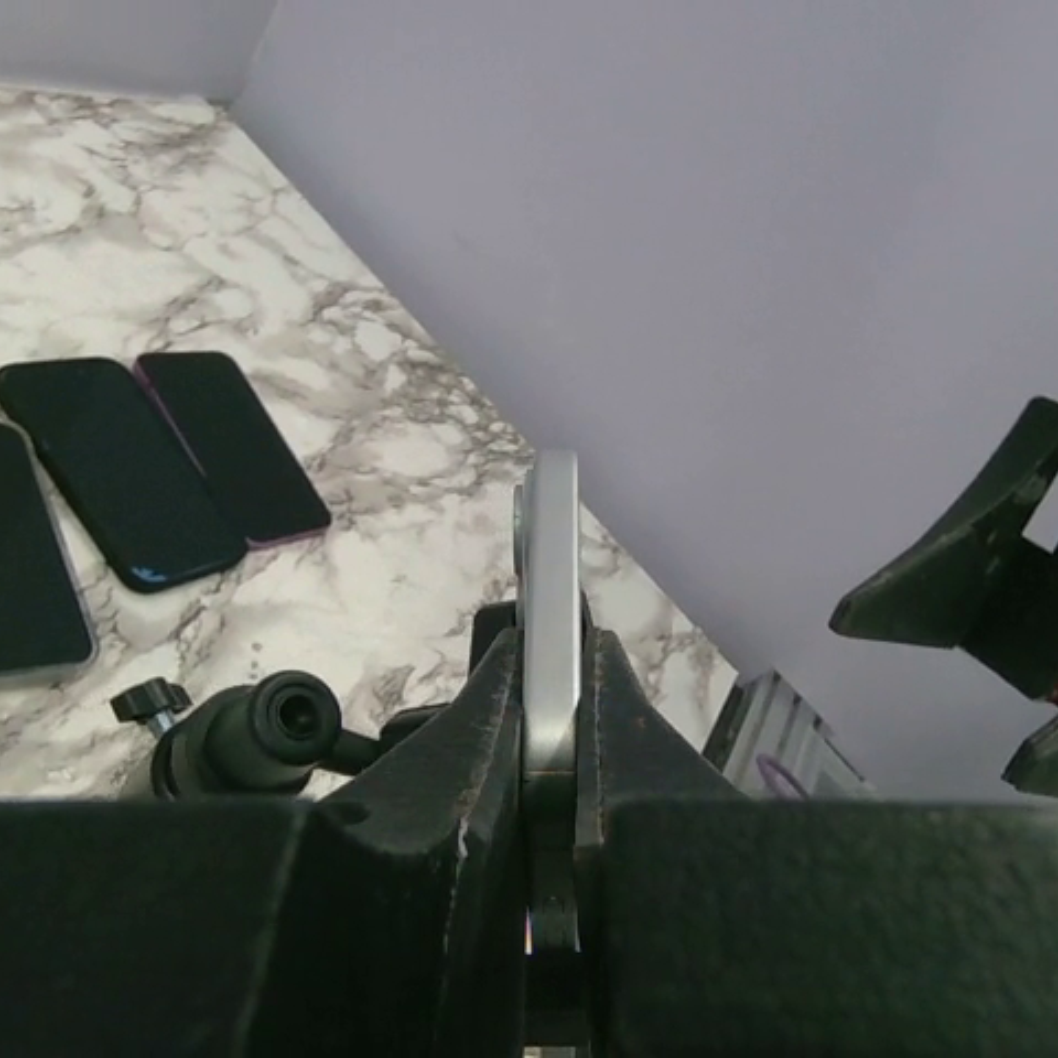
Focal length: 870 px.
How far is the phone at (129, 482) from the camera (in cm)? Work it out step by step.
Actual span ≈ 15.1 cm
Edges: (47, 361), (195, 578)
Span in the image = √((195 − 47)² + (578 − 361)²) = 263 px
Distance = focal length × actual span ÷ span in the image = 870 × 15.1 ÷ 263 = 50.0 cm
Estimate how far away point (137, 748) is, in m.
0.402
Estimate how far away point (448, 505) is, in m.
0.666
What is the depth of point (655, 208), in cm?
71.2
